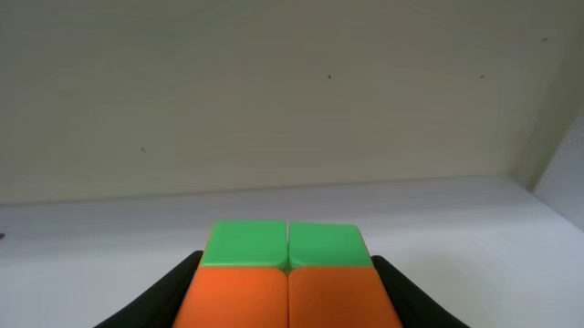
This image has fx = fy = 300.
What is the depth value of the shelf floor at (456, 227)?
9.6 in.
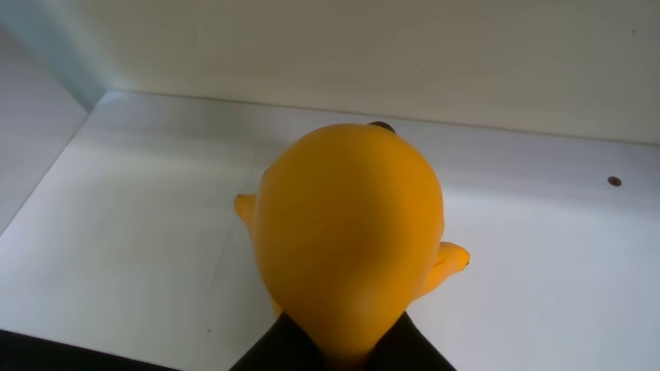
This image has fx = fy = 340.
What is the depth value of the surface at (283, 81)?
9.8 in.
